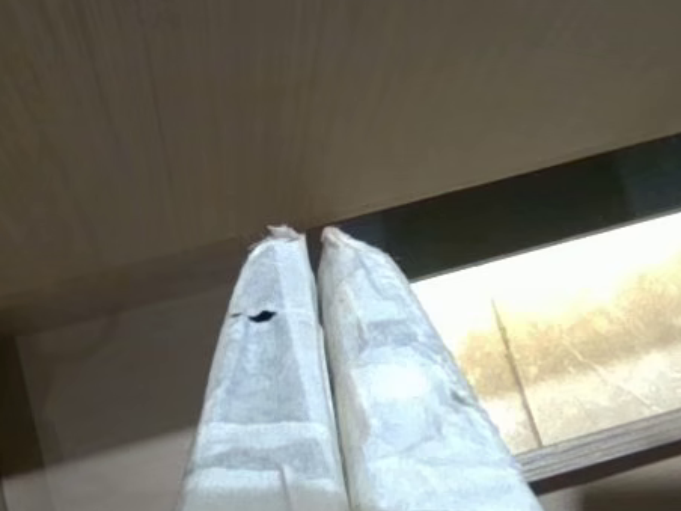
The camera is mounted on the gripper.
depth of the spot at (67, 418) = 690 mm
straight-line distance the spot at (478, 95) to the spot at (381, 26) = 102 mm
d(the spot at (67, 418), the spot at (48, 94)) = 441 mm
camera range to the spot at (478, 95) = 414 mm
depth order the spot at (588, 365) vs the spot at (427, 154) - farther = the spot at (588, 365)
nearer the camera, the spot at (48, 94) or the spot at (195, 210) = the spot at (48, 94)
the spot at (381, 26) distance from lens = 322 mm
